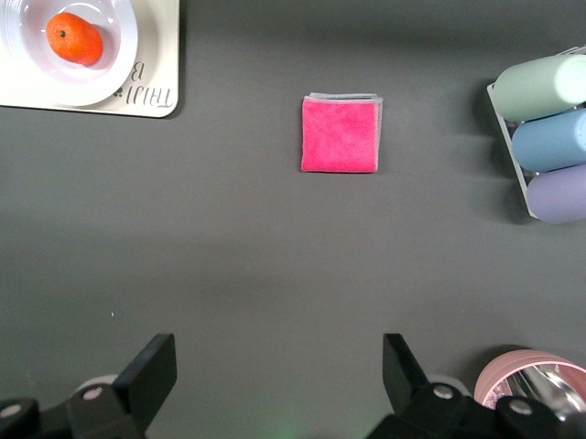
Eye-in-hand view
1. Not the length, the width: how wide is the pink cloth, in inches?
4.7 inches
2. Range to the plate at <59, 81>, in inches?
23.2 inches
